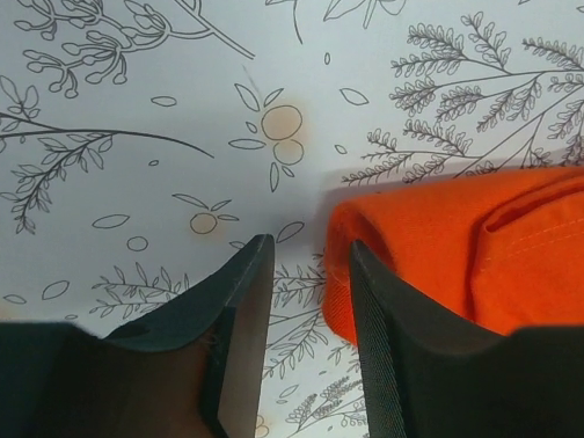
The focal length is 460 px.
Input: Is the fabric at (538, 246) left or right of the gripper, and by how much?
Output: 3.3 inches to the right
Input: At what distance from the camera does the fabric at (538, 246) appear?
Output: 6.4 inches
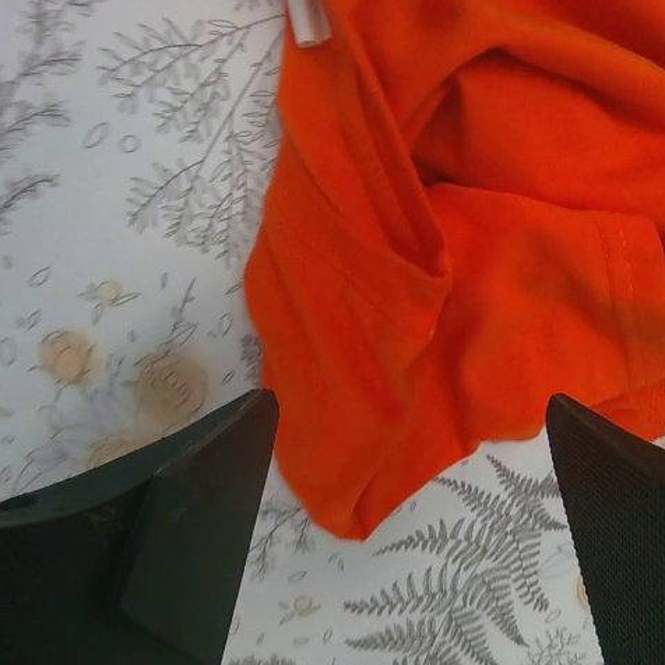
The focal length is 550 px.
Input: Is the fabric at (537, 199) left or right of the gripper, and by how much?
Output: 1.7 inches to the right
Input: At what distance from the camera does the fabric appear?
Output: 7.3 inches
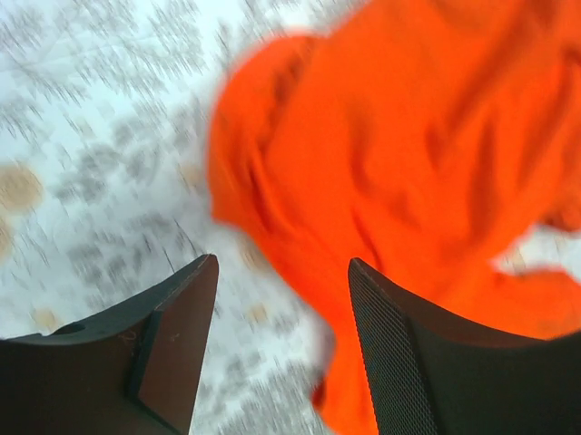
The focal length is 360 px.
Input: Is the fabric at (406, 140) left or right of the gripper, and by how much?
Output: 3.1 inches to the right
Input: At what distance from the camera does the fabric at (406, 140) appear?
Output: 8.9 inches
